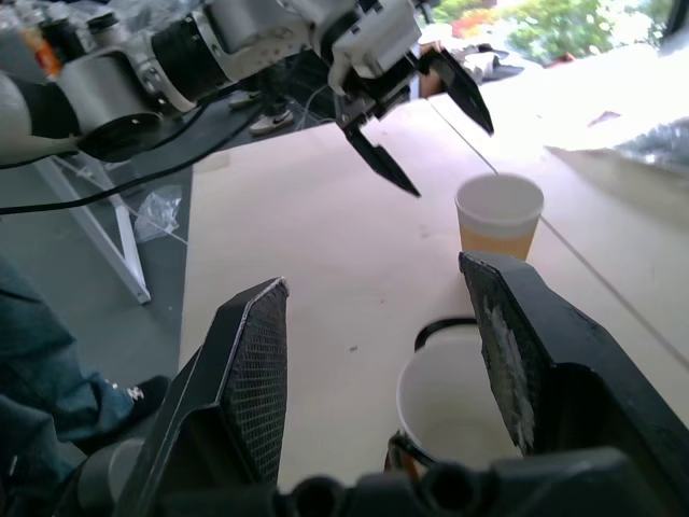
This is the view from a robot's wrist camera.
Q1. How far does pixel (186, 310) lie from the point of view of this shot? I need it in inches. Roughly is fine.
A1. 16 inches

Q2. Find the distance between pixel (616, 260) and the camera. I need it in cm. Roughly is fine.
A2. 39 centimeters

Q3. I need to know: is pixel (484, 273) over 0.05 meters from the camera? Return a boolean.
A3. true

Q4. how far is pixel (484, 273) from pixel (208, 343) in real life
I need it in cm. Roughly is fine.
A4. 5 centimeters

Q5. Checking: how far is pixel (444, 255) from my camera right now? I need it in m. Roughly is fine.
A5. 0.42 meters

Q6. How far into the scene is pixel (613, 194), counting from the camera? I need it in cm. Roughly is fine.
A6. 46 centimeters

